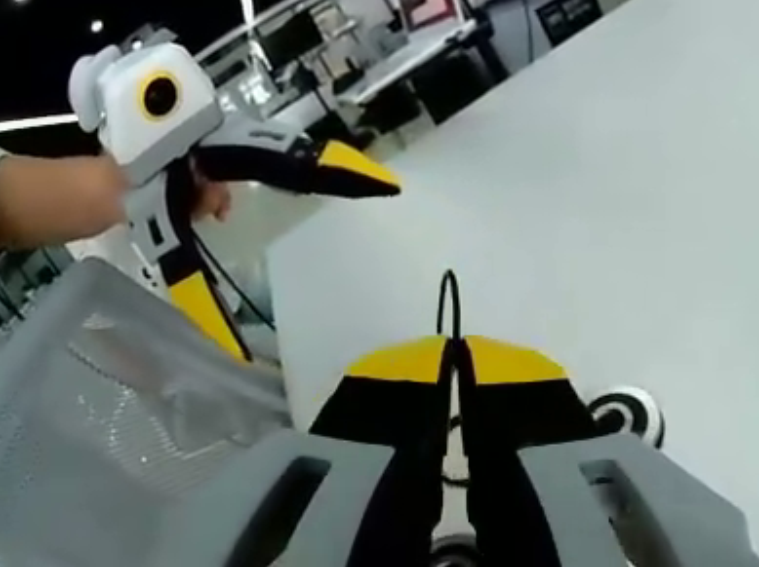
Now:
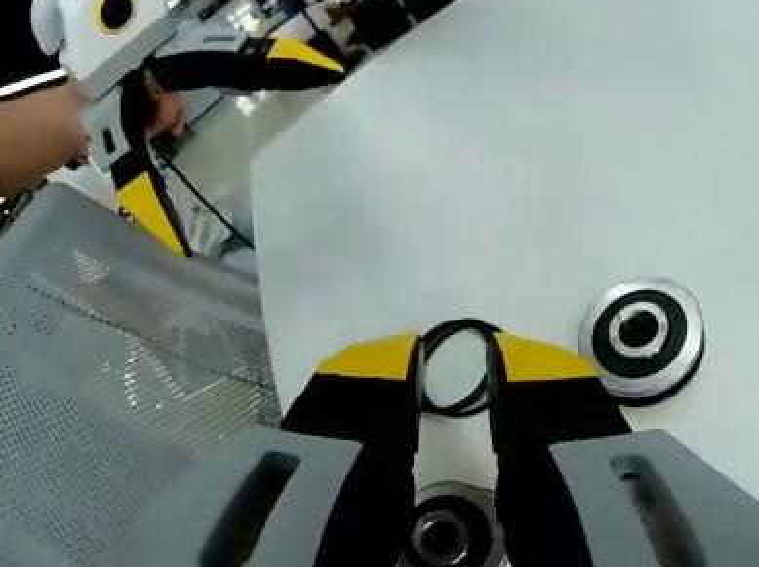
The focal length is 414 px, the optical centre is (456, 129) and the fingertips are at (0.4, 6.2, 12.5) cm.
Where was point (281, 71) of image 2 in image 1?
[331, 177]
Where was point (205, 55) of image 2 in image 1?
[253, 151]
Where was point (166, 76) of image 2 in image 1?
[211, 167]
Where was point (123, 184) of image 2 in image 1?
[175, 280]
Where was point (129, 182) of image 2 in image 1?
[181, 279]
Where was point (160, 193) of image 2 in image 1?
[215, 293]
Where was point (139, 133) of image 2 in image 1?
[186, 224]
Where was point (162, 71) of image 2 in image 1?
[207, 160]
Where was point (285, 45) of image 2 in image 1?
[335, 151]
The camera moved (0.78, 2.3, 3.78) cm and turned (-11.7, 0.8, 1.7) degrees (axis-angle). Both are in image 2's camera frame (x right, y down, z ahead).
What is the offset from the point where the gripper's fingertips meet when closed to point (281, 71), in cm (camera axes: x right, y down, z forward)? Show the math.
In image 1: (331, 177)
Lens distortion: too large to triangulate
Depth ~ 21.8 cm
Right of the camera ~ -9.9 cm
Down from the camera ~ -3.3 cm
Offset = (right, down, depth) - fingertips = (-9.9, -3.3, 21.8) - (0.4, 6.2, 12.5) = (-10.3, -9.5, 9.3) cm
Between the fingers? no
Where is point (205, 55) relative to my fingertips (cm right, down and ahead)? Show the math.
In image 1: (253, 151)
Lens distortion: too large to triangulate
Depth ~ 21.1 cm
Right of the camera ~ -14.9 cm
Down from the camera ~ -4.4 cm
Offset = (right, down, depth) - fingertips = (-14.9, -4.4, 21.1) - (0.4, 6.2, 12.5) = (-15.3, -10.6, 8.6) cm
Between the fingers? no
